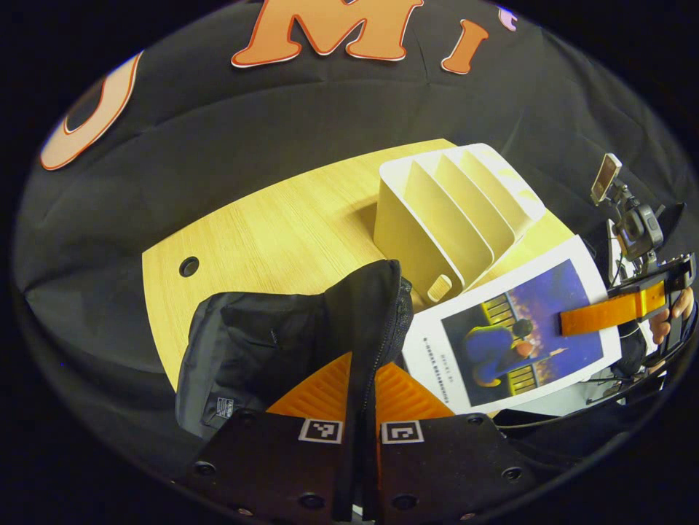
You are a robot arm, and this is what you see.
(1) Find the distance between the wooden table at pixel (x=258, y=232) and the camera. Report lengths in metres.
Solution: 0.491 m
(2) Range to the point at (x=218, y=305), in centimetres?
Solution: 33.0 cm
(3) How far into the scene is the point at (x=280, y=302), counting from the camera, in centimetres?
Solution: 34.8 cm
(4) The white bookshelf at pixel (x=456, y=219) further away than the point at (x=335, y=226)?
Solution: No
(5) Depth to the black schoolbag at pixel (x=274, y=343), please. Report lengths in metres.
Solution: 0.313 m
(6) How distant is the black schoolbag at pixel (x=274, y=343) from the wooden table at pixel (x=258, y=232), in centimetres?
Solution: 29.0 cm
